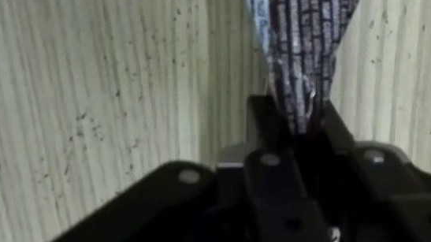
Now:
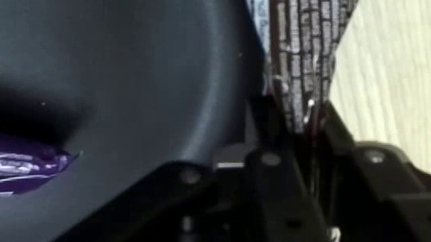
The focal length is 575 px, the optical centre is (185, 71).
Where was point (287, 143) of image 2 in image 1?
on the gripper
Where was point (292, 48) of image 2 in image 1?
moved
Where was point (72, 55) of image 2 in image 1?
out of view
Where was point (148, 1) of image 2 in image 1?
out of view
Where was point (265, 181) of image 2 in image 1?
on the gripper
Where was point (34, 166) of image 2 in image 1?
out of view
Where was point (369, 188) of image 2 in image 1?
on the gripper
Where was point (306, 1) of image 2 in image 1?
moved
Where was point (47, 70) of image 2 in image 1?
out of view
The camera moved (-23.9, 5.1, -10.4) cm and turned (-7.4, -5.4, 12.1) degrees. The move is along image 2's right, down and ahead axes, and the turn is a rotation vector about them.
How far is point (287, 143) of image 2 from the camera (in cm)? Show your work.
In image 1: it moves with the camera, so can't triangulate
Estimated depth ~ 13.7 cm
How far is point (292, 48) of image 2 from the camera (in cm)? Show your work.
In image 1: it moved, so can't triangulate
Estimated depth ~ 14.1 cm
